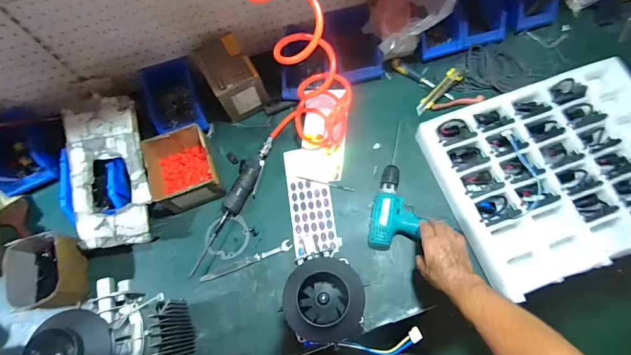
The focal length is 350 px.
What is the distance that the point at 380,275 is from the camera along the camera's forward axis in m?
0.769

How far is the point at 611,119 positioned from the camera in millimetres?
800

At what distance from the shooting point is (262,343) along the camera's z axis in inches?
29.06

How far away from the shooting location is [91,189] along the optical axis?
825 millimetres

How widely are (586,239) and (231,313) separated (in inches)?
30.15

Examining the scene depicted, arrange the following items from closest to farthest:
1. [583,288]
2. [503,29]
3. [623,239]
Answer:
[623,239] → [503,29] → [583,288]

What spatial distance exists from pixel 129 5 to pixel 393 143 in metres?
0.648

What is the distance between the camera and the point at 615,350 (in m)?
1.428

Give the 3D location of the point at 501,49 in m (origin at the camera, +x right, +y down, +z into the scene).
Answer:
(0.511, -0.348, 0.942)

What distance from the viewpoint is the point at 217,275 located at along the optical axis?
0.799 metres

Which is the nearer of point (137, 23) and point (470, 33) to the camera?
point (137, 23)

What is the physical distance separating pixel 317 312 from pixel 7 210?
2.777 feet

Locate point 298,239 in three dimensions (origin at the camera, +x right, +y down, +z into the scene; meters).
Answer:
(-0.036, 0.143, 0.814)

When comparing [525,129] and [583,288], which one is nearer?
[525,129]

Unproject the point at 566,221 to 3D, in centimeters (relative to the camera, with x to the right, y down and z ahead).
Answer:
(53.8, 9.4, 71.7)

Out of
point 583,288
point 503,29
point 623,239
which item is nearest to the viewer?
point 623,239

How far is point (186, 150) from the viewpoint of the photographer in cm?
90.6

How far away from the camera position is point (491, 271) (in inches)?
27.71

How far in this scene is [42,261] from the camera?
2.720ft

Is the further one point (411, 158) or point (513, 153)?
point (411, 158)

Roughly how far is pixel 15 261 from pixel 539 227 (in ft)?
3.614

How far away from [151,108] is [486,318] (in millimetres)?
858

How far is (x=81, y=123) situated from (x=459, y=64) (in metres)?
0.906
